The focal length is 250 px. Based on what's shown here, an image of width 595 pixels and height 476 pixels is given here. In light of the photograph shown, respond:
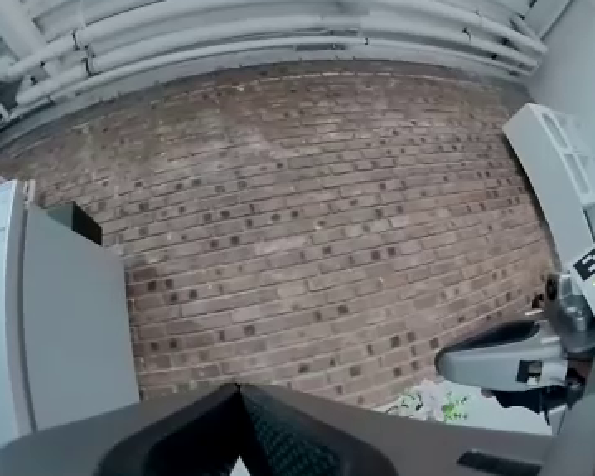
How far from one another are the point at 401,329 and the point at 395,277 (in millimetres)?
221

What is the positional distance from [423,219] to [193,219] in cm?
107.9

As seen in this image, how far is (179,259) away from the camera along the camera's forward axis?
3.031 ft

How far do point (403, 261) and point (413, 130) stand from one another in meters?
0.814

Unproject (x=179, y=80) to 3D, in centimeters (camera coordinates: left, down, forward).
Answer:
(64.6, -94.3, 123.7)

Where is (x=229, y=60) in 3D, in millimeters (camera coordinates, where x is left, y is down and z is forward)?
(354, -1046, 1269)

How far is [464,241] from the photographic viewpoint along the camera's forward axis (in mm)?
1233

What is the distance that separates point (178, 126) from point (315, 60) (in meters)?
0.979

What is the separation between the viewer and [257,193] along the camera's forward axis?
107.6 centimetres

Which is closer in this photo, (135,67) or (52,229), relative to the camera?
(52,229)

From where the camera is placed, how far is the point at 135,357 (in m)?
0.767

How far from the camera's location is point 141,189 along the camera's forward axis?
988 millimetres

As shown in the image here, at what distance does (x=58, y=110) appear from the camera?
1.024 meters

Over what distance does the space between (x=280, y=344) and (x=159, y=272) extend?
56.1cm

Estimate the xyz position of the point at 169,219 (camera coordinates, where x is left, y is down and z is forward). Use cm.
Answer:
(53.7, -8.5, 96.8)

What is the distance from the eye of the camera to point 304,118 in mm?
1265

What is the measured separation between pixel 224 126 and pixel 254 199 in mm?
441

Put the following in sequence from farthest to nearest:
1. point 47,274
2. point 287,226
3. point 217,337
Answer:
point 287,226 > point 217,337 > point 47,274

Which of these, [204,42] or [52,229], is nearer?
[52,229]

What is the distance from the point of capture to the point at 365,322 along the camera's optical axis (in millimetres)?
990

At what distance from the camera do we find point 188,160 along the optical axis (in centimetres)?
107.4

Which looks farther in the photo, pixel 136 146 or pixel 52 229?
pixel 136 146

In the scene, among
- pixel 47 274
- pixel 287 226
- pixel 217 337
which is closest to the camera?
pixel 47 274
